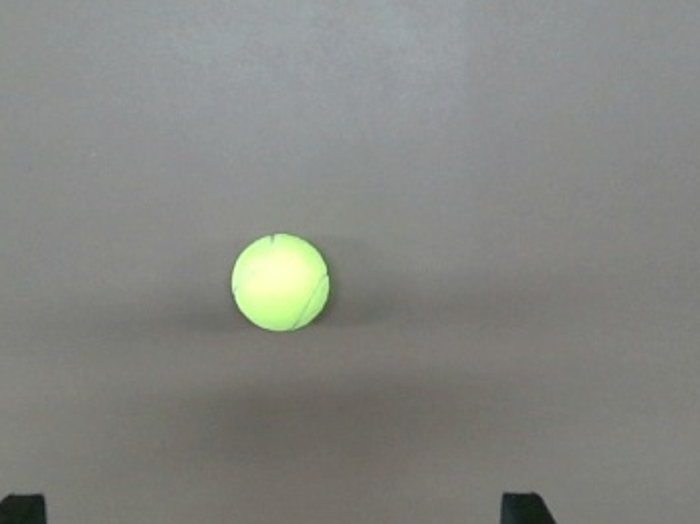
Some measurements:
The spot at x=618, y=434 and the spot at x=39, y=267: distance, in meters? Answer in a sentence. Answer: The distance separating the spot at x=618, y=434 and the spot at x=39, y=267 is roughly 0.422 m.
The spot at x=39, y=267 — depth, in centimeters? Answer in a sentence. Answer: In camera coordinates, the spot at x=39, y=267 has a depth of 53.3 cm.
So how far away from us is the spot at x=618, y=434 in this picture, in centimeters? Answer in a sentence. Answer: In camera coordinates, the spot at x=618, y=434 has a depth of 56.7 cm.
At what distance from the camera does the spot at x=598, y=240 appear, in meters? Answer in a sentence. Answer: In camera coordinates, the spot at x=598, y=240 has a depth of 0.540 m.
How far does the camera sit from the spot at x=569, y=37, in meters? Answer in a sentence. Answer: Measured from the camera, the spot at x=569, y=37 is 0.514 m away.
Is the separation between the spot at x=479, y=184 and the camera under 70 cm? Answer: Yes.
